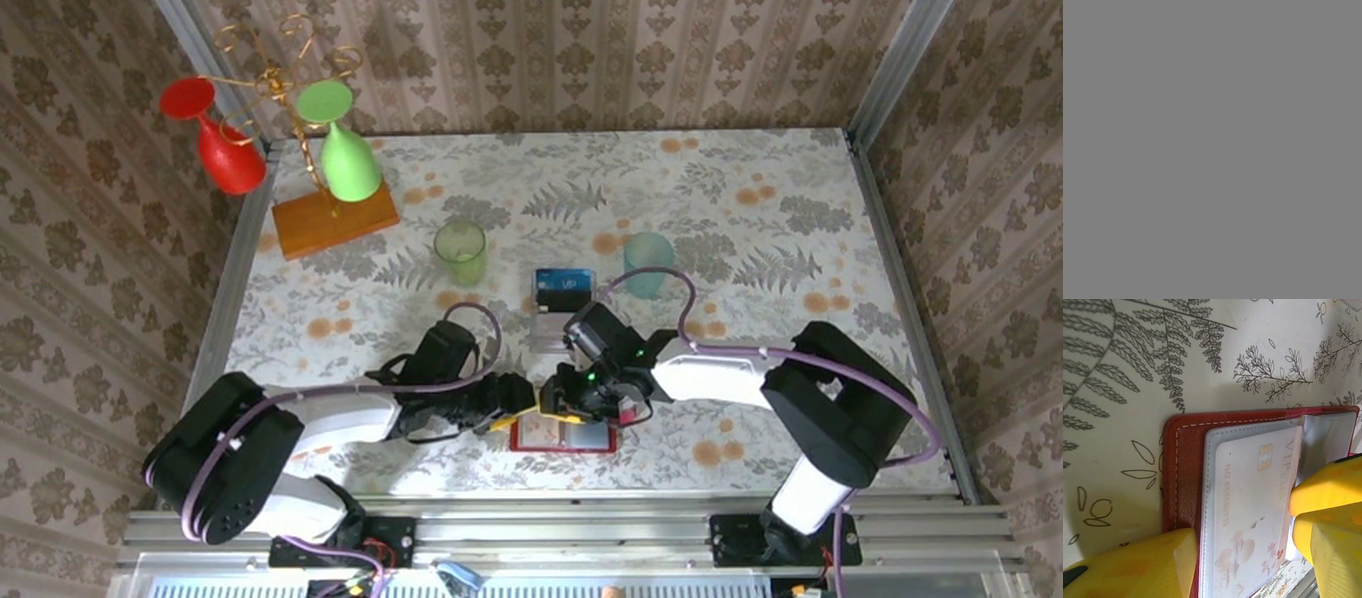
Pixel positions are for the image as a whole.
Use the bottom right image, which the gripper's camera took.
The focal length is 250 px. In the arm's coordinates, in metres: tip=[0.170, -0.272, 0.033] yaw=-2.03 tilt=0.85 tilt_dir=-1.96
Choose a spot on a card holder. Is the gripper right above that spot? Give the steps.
Card holder: at (1185, 460)
Going straight down, the gripper lands at: (1229, 522)
Gap right in the image ~ -0.014 m
Gap up in the image ~ 0.033 m
Image right, in the arm's axes = (cos(yaw), sin(yaw)) = (cos(-2.03), sin(-2.03)) = (-0.443, -0.896)
Image up, in the arm's axes = (-sin(yaw), cos(yaw)) = (0.896, -0.443)
Move = gap right * image right + gap up * image up = -0.014 * (-0.443, -0.896) + 0.033 * (0.896, -0.443) = (0.036, -0.002) m
Goal = tip + move = (0.170, -0.272) + (0.036, -0.002) = (0.206, -0.274) m
Distance to move = sqrt(0.036**2 + (-0.002)**2) = 0.036 m
Lined up (within 0.02 m)? 0.036 >= 0.02, so no
